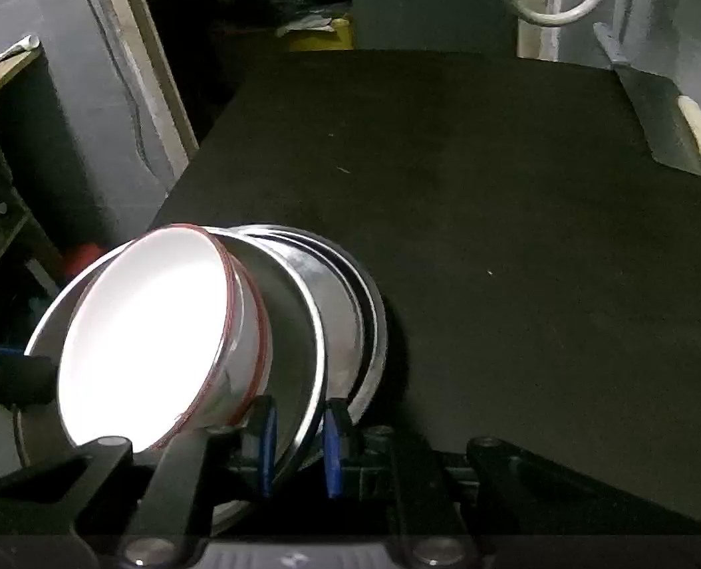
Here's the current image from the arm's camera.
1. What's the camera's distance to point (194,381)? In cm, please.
Roughly 13.3 centimeters
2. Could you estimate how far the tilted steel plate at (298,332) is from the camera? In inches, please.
Roughly 6.5 inches
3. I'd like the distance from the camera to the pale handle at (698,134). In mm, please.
Roughly 369 millimeters
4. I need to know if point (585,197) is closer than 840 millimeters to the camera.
Yep
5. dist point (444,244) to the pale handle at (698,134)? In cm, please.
Roughly 29.7 centimeters
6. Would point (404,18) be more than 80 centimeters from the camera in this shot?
Yep
